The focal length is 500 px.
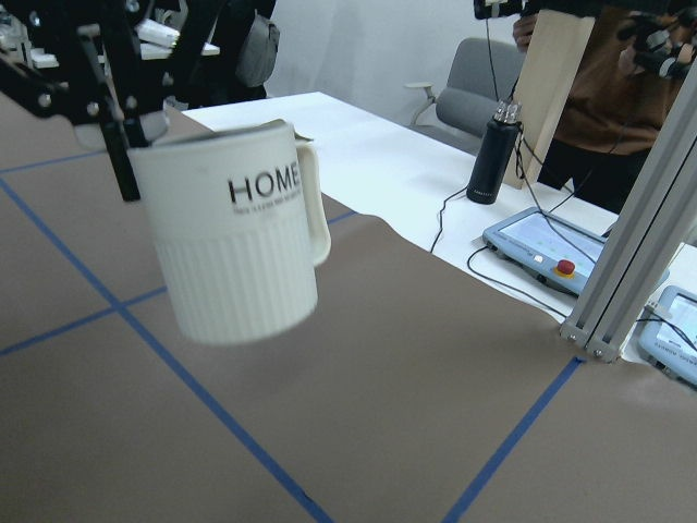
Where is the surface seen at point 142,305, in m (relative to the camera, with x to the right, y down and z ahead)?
(-0.236, 0.052, 0.573)

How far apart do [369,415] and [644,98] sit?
130.9 centimetres

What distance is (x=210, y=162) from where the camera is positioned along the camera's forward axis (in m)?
0.242

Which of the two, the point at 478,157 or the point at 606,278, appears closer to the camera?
the point at 606,278

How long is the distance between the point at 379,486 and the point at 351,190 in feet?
2.579

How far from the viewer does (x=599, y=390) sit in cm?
55.5

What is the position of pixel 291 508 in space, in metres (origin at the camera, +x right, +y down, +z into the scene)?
(-0.046, 0.197, 0.399)

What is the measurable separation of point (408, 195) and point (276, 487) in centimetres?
83.1

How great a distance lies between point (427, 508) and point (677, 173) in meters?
0.385

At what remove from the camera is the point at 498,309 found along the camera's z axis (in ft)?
2.142

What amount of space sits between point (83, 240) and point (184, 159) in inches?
19.82

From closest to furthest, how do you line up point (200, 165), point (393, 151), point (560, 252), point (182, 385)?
point (200, 165), point (182, 385), point (560, 252), point (393, 151)

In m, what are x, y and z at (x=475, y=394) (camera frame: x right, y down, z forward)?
(0.131, 0.141, 0.527)

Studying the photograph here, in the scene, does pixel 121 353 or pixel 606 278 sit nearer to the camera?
pixel 121 353

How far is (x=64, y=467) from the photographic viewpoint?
401 mm

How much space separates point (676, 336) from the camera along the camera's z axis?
781 mm

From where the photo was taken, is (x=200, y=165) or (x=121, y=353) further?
(x=121, y=353)

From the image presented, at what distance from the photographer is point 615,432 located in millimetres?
509

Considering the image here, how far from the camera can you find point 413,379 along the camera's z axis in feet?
1.749

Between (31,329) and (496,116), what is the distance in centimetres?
94.3

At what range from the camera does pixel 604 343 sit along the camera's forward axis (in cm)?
58.4

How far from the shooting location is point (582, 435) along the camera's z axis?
50.0 cm

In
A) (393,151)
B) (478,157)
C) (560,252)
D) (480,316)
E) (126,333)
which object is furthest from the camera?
(393,151)
